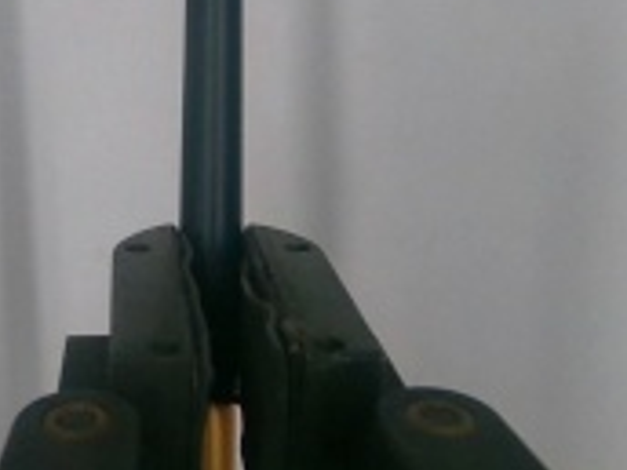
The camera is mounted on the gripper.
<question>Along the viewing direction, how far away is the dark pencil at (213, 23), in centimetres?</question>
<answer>8.5 centimetres</answer>
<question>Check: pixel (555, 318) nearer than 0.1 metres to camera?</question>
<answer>nope</answer>
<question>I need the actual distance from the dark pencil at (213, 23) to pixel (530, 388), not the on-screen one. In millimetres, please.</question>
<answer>139 millimetres</answer>
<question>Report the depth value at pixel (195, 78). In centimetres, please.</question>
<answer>8.6 centimetres</answer>
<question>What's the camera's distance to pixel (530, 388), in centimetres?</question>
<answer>19.6 centimetres</answer>
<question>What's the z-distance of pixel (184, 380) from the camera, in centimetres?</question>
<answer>7.1 centimetres</answer>
